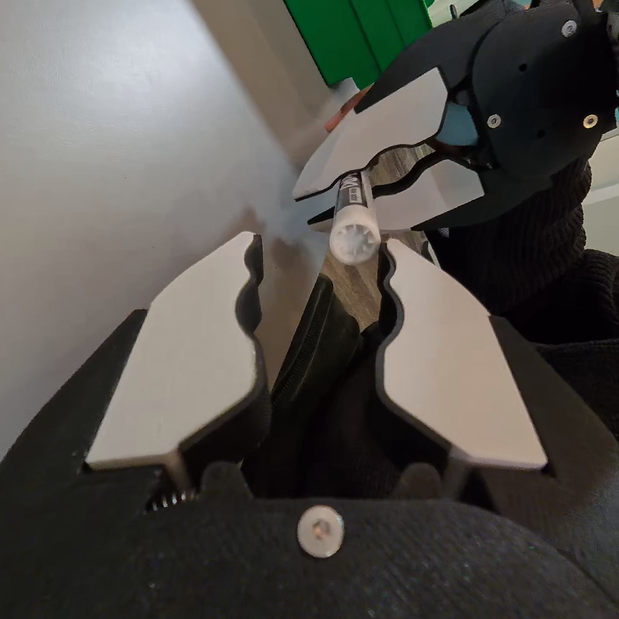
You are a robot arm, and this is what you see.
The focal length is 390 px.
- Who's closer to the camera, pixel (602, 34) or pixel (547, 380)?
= pixel (547, 380)
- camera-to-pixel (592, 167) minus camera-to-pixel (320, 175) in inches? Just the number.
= 111.9
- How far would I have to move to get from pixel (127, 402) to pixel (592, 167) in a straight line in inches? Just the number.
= 158.1
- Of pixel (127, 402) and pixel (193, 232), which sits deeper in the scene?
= pixel (193, 232)
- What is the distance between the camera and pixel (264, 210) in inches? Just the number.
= 8.5
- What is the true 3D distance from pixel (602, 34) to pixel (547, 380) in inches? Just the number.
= 6.2
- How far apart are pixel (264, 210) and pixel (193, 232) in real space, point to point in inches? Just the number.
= 2.3
